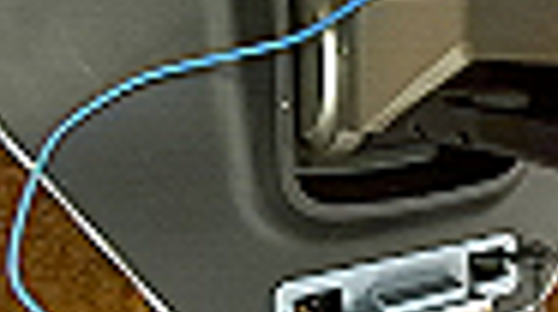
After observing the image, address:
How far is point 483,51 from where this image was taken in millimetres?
210

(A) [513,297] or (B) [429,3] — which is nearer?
(B) [429,3]

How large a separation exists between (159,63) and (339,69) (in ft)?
0.395

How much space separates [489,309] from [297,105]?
0.219 meters

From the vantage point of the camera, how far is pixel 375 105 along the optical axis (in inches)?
10.86

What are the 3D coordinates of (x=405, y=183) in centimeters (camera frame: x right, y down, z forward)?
(9.8, 2.1, 41.7)

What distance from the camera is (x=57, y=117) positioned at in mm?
346

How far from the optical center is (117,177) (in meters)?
0.355

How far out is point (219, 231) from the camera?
37.4 centimetres

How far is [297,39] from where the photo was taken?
29.4 centimetres

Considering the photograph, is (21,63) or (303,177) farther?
(303,177)

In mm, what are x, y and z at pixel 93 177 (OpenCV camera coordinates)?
(-110, 12, 353)

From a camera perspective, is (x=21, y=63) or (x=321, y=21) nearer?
(x=321, y=21)

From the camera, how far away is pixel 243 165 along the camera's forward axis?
36.9cm

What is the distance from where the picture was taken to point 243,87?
0.356m

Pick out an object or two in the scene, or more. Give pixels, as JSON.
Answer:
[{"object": "blue cable", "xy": [135, 87]}]

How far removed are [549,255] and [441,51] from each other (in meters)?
0.308
